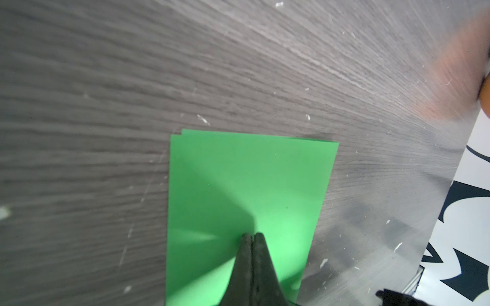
Which one, up or down in the camera frame, makes the tool point straight at the green paper at (249, 183)? Tell me briefly.
=> Move up in the image.
From the tips of the fingers, how far forward along the approach axis is the green paper at (249, 183)? Tell me briefly.
=> 0.01 meters forward.
